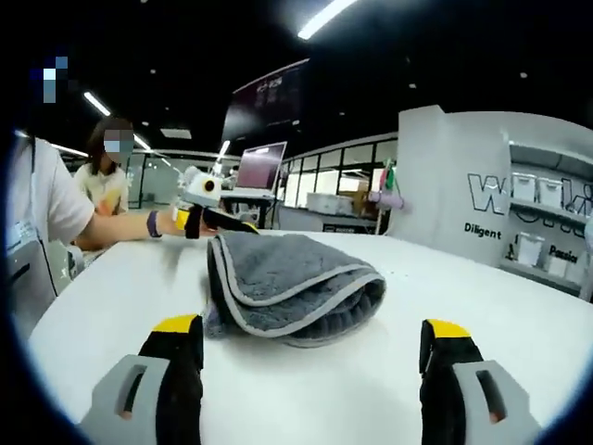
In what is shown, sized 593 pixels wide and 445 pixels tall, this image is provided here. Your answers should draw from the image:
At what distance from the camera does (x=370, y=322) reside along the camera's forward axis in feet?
0.685

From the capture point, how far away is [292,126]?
0.689 meters

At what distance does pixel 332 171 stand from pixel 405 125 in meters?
2.761

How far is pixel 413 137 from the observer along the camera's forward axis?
2.306m

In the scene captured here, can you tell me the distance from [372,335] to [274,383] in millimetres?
118

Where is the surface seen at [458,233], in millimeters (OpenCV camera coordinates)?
(1887, 15, 1962)

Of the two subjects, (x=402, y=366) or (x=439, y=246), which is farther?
(x=439, y=246)

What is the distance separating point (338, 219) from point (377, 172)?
2.067 metres

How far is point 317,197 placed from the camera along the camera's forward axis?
244.9cm

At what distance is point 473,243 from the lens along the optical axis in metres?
1.789

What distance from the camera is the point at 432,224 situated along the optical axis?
2.180m

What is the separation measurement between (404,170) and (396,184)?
35.9 cm

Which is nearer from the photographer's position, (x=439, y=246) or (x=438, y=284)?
(x=438, y=284)

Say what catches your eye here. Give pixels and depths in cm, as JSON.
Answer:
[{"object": "laptop", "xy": [259, 167], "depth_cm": 87.0}]

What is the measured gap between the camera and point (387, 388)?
0.346 ft

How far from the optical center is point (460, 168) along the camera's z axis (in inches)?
73.82

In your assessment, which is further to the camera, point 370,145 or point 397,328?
point 370,145

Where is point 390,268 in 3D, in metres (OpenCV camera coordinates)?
(0.201, 0.090, 0.449)
